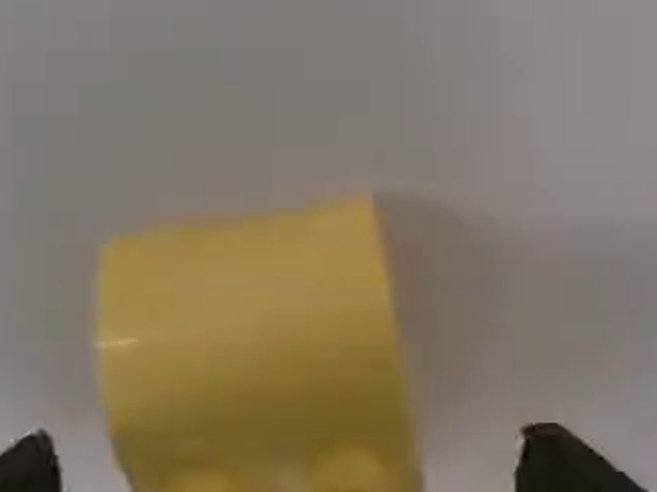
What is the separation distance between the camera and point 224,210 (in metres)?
0.092

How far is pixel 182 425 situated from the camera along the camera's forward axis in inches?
3.13

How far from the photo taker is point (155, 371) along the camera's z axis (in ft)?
0.260

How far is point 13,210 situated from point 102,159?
1.3cm

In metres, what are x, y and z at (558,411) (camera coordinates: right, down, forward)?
(0.032, 0.023, 0.114)

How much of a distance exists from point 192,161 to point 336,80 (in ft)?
0.062

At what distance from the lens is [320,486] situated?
0.270 ft

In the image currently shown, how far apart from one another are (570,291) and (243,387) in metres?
0.046

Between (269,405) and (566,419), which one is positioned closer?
(269,405)

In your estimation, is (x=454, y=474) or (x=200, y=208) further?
(x=454, y=474)

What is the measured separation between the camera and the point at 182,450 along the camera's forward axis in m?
0.081

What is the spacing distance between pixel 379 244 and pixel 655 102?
0.034m

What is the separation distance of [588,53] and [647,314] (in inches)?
1.50

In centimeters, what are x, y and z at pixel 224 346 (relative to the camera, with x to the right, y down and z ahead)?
(-1.0, 1.0, 7.8)

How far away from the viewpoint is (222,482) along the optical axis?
0.082 meters

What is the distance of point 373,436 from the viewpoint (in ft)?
0.266

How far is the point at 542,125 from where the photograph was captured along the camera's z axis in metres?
0.088

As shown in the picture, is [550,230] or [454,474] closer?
[550,230]

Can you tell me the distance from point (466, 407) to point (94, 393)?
5.1 centimetres

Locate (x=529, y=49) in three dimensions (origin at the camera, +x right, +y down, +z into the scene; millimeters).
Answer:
(21, -21, 83)

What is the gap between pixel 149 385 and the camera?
79 mm
